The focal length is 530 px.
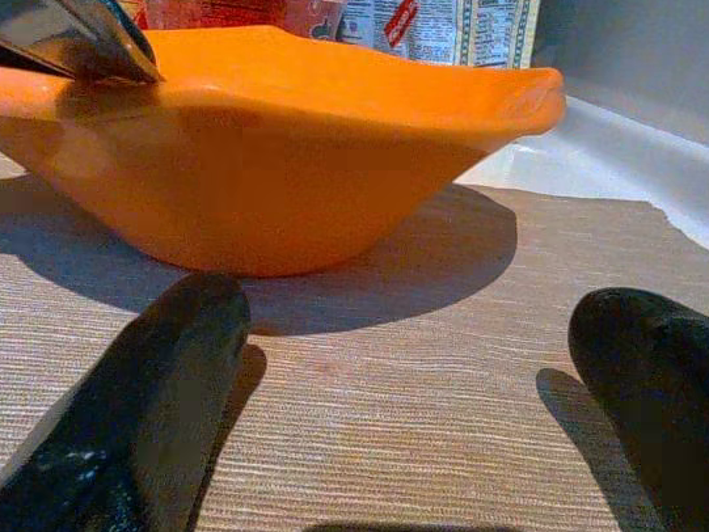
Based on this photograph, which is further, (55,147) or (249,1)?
(249,1)

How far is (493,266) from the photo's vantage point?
0.186 meters

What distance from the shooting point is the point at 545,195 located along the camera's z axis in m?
0.277

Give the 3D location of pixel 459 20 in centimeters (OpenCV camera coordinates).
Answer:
(7.0, -16.3, 35.1)

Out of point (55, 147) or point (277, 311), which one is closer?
point (55, 147)

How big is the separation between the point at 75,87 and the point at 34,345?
0.211 feet

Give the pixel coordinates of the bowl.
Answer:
[277,159]

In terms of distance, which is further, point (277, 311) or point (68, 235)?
point (68, 235)

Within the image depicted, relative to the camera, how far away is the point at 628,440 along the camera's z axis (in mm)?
85

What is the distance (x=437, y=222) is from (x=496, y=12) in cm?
22.2

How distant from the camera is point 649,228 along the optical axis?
24.4cm

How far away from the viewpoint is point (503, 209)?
247 millimetres

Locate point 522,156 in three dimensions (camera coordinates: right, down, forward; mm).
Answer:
(121, -79, 378)

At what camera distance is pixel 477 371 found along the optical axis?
5.05 inches

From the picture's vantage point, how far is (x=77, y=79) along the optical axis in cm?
8.5

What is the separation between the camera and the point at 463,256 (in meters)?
0.191

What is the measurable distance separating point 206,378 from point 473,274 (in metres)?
0.116

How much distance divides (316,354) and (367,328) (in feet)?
0.062
